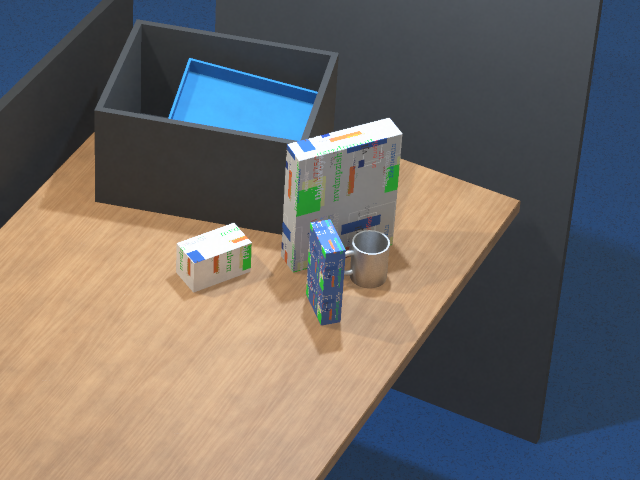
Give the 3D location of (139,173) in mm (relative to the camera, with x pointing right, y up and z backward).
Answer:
(-339, 125, -4968)

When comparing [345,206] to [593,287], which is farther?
[593,287]

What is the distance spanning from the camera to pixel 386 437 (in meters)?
5.871

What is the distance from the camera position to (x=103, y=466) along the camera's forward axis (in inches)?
177.21

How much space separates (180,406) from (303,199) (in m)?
0.459

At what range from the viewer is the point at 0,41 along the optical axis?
692.6 cm

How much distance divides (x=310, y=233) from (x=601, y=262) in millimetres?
1748

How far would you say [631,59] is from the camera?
7004 mm

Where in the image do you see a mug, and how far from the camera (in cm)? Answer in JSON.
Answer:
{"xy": [369, 259], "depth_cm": 484.0}

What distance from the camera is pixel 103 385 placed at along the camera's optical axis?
4.653 m

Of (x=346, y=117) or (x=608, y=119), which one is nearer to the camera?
(x=346, y=117)

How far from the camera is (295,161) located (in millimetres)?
4753

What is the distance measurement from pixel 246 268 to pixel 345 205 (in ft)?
0.719

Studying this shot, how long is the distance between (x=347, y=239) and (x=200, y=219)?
294mm

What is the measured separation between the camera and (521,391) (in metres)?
5.806

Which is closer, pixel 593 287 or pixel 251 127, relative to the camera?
pixel 251 127

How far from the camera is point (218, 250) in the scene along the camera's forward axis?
4836 millimetres

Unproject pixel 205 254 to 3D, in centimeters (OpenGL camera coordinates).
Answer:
(-20.9, -2.6, -482.5)
